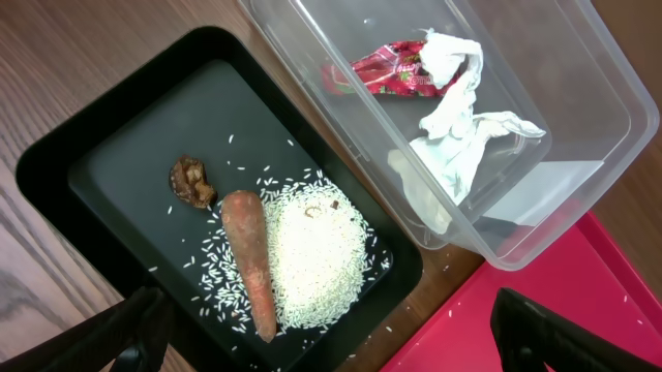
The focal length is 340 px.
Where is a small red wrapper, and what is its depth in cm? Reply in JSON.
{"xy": [389, 70], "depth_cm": 30.7}
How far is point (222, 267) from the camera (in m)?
0.284
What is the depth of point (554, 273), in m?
0.350
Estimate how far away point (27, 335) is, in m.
0.257
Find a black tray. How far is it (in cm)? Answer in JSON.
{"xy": [201, 96], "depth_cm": 28.7}
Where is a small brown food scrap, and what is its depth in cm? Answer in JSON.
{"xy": [191, 189], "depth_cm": 26.1}
